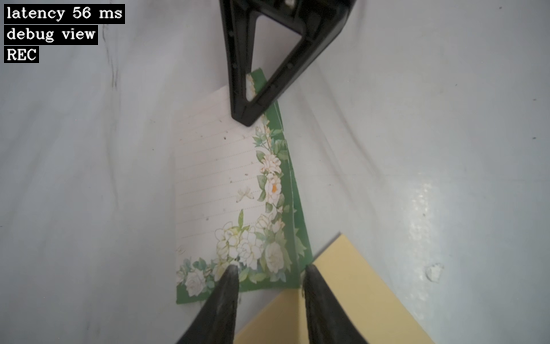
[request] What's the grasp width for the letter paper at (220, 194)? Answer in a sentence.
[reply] My estimate is 8cm.
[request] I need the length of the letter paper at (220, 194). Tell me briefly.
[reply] 14cm.
